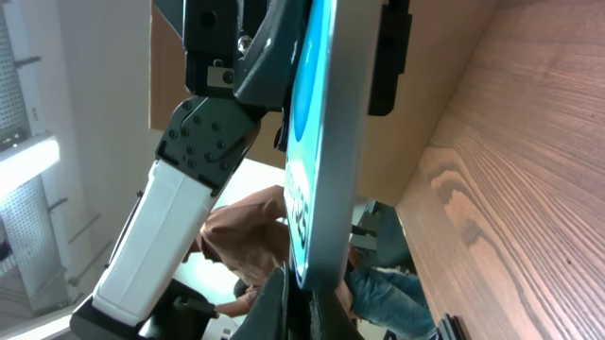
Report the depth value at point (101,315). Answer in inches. About 12 inches
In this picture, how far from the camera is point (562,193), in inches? About 14 inches
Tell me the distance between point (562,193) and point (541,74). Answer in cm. About 20 centimeters
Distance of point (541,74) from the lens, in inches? About 18 inches
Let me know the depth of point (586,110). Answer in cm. About 36 centimeters
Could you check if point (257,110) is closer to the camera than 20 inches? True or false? True
